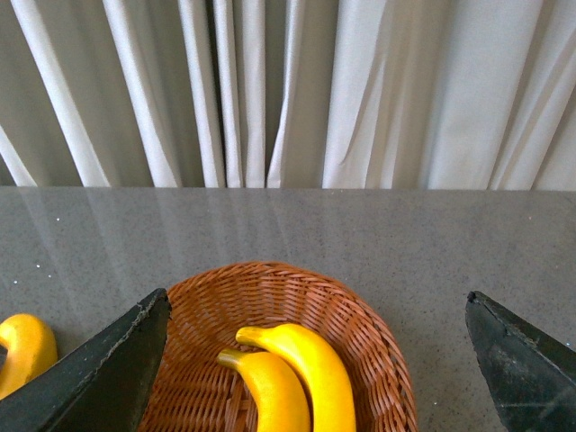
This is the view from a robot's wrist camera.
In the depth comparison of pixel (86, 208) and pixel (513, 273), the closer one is pixel (513, 273).
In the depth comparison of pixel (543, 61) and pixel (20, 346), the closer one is pixel (20, 346).
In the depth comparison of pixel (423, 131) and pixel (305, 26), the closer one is pixel (305, 26).
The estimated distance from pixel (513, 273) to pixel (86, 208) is 64.8 cm.
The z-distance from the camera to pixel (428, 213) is 57.1 cm.
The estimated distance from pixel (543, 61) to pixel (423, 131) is 17.7 cm.
